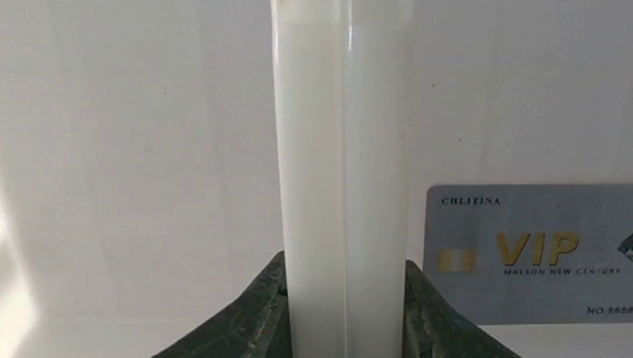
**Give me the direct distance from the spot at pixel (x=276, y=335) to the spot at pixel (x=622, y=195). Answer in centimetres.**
28.9

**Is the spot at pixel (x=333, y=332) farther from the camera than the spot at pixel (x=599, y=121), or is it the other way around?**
spot at pixel (x=599, y=121)

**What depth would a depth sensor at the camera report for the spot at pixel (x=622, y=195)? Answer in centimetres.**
32.1

